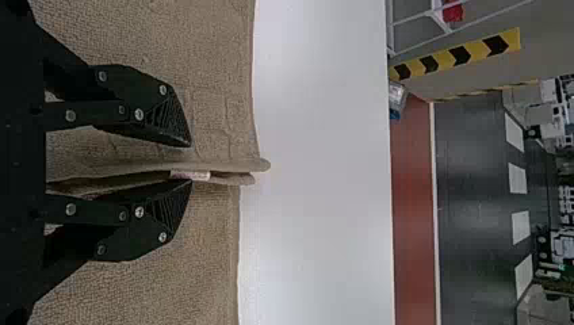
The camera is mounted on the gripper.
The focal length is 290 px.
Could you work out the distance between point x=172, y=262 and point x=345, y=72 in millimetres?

298 millimetres

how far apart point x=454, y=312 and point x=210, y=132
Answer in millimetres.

3482 millimetres

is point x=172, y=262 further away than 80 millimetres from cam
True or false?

True

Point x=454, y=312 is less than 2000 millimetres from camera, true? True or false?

False

